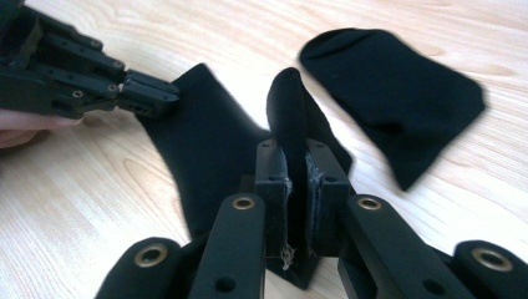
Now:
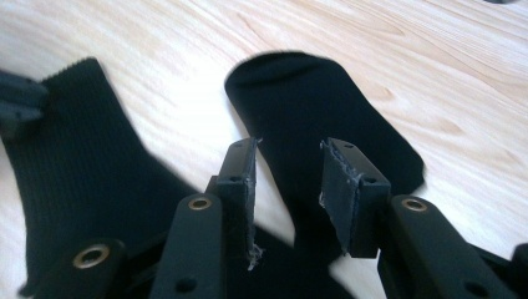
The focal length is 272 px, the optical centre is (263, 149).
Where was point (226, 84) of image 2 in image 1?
[300, 57]
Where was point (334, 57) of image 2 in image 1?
[388, 29]
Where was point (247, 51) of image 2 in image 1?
[313, 32]
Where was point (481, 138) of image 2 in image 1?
out of view
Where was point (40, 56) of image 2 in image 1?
[154, 50]
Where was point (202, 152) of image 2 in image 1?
hidden
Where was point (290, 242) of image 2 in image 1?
hidden
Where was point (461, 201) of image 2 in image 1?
[522, 126]
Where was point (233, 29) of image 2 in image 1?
[299, 17]
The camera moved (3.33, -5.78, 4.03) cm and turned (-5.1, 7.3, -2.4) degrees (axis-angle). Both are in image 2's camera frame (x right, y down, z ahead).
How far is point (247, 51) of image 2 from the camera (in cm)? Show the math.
Same point in image 1: (313, 32)
Lens distortion: small
With the camera's turn undone = (313, 32) rotated by (5.1, -7.3, 2.4) degrees = (285, 6)
Shift in y = 6 - 51 = -45 px
Pixels from centre = 6 - 149 = -143 px
Depth = (focal length * move down - pixels from centre * move ahead) / shift = (272 * (-5.78) - (-143) * 4.03) / (-45) = (-1572.16 - (-576.29)) / (-45) = -995.87 / (-45) = 22.1 cm
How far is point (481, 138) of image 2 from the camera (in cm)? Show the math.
Same point in image 1: out of view, so can't triangulate
Depth by eye ~ 18.1 cm
